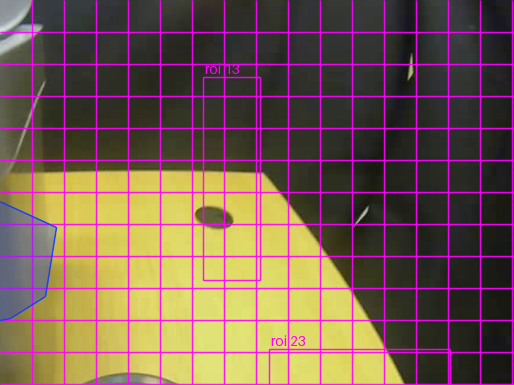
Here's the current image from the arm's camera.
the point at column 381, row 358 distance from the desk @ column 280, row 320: 12 centimeters
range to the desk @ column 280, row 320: 35 centimeters
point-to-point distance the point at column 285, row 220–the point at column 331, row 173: 23 centimeters
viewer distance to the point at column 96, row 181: 49 centimeters
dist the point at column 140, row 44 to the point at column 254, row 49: 17 centimeters
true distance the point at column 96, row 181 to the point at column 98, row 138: 7 centimeters
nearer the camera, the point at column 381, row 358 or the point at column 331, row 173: The point at column 381, row 358
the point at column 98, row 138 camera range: 50 centimeters
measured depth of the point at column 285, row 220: 53 centimeters
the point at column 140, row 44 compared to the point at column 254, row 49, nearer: The point at column 140, row 44
